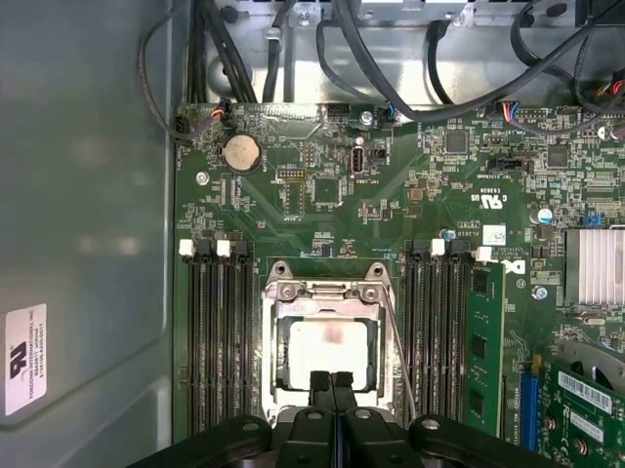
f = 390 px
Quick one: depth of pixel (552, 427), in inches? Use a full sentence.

The z-distance from the camera to pixel (552, 427) is 7.6 inches.

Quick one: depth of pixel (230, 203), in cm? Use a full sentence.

From the lens, pixel (230, 203) is about 22.4 centimetres away.

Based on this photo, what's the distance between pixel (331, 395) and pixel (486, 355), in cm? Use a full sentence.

The vector from pixel (331, 395) to pixel (486, 355) has a length of 10.2 centimetres.

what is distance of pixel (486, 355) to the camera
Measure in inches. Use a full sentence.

The range from the camera to pixel (486, 355) is 7.7 inches.

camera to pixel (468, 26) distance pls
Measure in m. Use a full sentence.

The distance between the lens and pixel (468, 26) is 0.234 metres.

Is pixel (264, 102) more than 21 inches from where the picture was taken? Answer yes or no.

no

